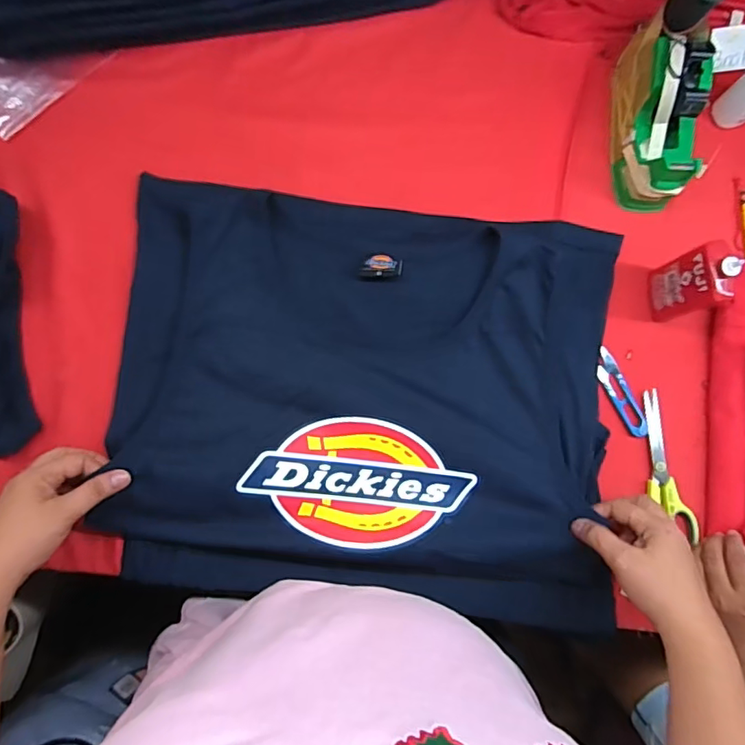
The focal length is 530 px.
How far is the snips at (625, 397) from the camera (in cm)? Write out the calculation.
Endpoints: (599, 350), (647, 437)
Actual span ≈ 10.7 cm
Span in pixels = √((647 − 599)² + (437 − 350)²) = 99 px
Distance = focal length × actual span ÷ span in pixels = 530 × 10.7 ÷ 99 = 57.3 cm
